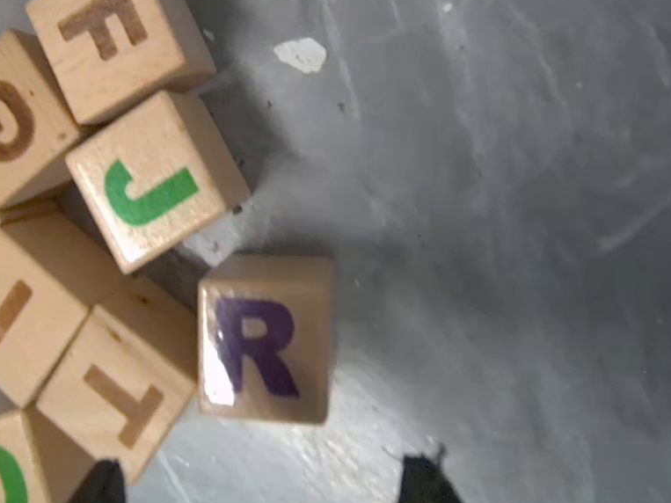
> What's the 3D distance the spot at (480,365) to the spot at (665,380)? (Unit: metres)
0.042 m
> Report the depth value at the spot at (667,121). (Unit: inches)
5.9 in
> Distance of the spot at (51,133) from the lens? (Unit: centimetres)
12.6 cm
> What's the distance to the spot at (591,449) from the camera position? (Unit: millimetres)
166 mm
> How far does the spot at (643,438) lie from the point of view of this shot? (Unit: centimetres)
16.5 cm
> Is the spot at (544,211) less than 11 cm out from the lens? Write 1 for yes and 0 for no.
0
